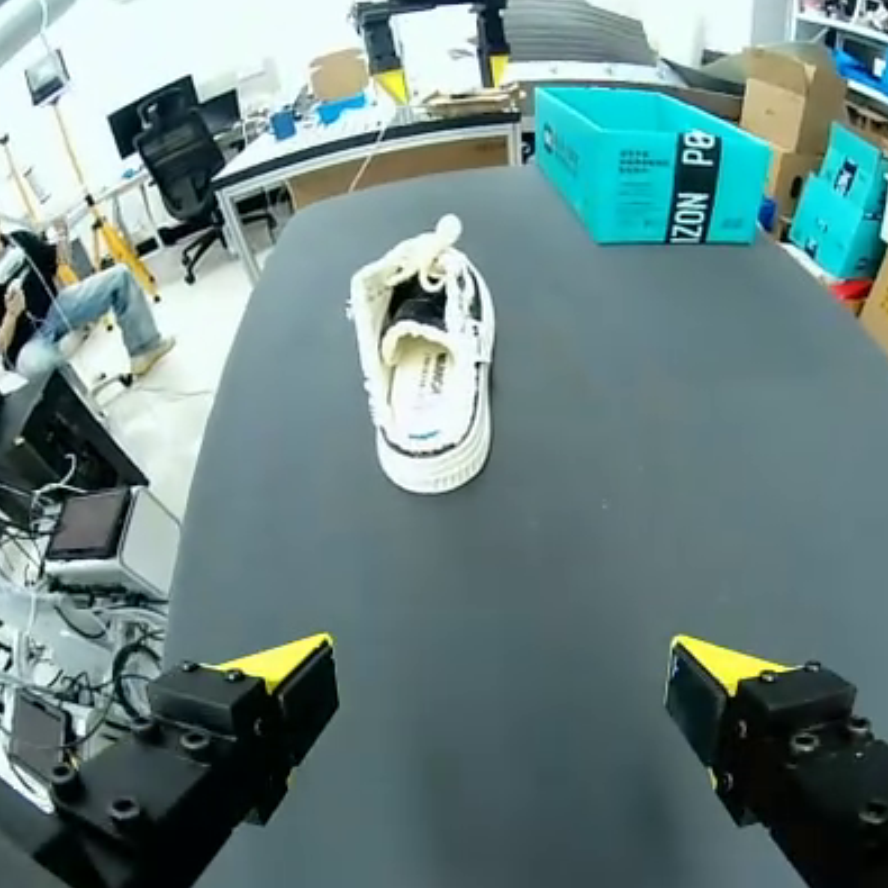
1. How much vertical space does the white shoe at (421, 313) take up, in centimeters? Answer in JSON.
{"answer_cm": 9.5}
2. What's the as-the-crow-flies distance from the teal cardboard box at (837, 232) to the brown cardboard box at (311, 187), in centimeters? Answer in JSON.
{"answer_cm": 180.1}
